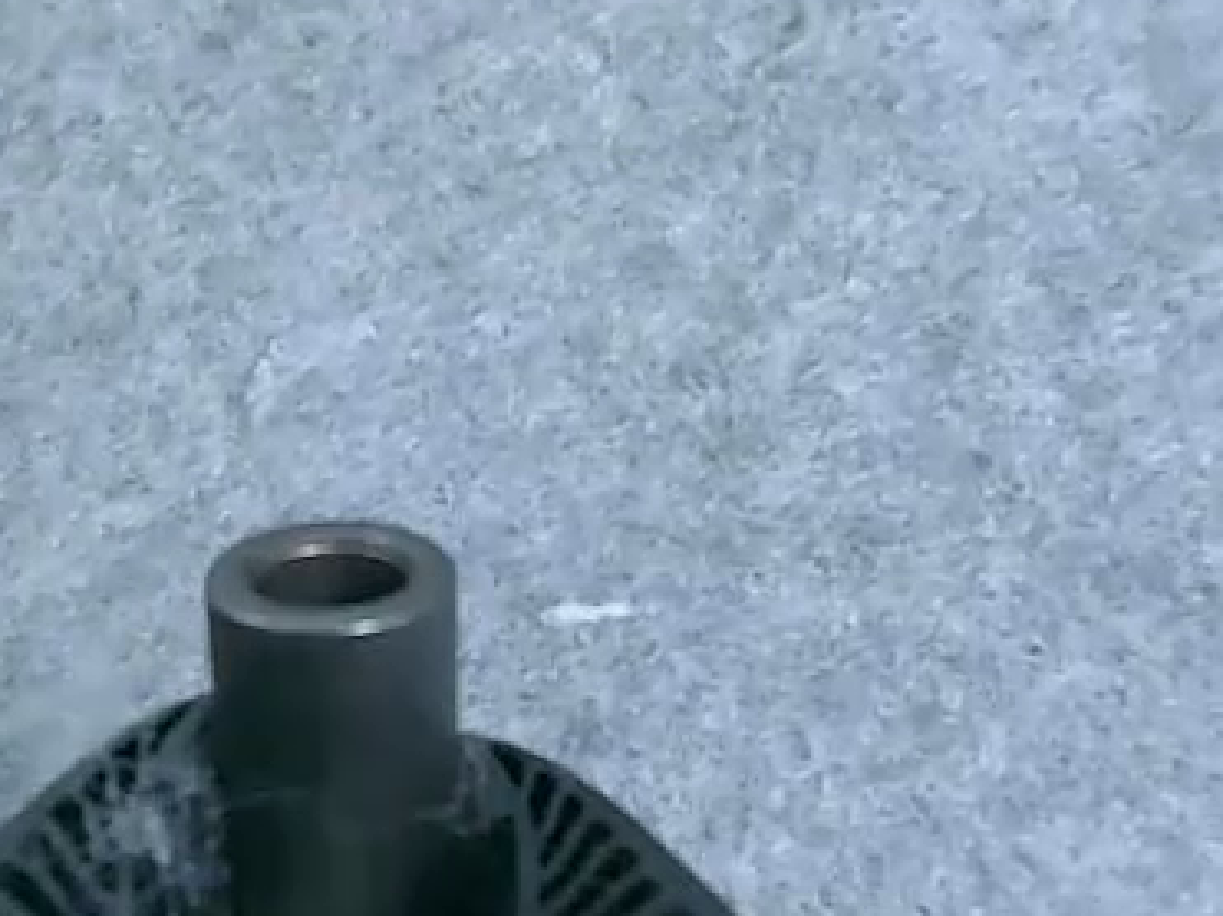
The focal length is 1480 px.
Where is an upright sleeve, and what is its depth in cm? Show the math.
Location: (328, 667)
Edges: (217, 781), (455, 771)
Size in the image = √((455 - 217)² + (781 - 771)²) = 238 px
Actual size ≈ 1.8 cm
Distance from the camera = focal length × actual size / size in the image = 1480 × 1.8 / 238 = 11.2 cm
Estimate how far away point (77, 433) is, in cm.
24.7
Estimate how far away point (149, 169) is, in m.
0.26
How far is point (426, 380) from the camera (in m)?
0.24
